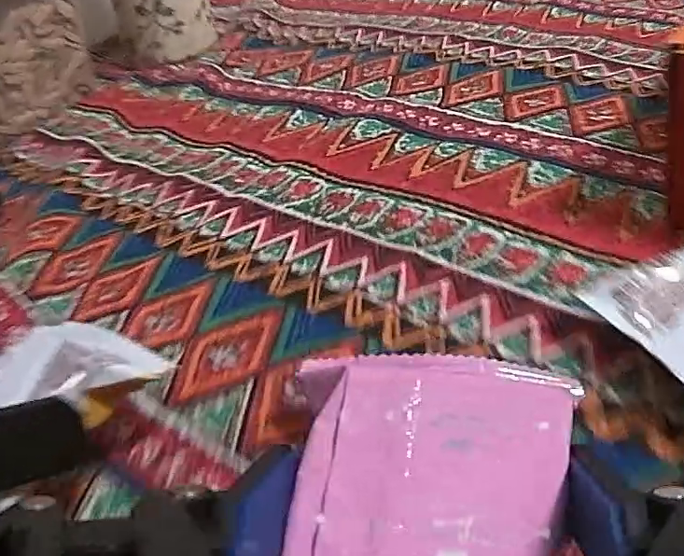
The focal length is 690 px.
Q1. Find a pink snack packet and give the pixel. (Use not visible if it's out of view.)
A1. <430, 492>

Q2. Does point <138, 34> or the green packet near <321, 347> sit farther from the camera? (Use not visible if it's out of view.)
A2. not visible

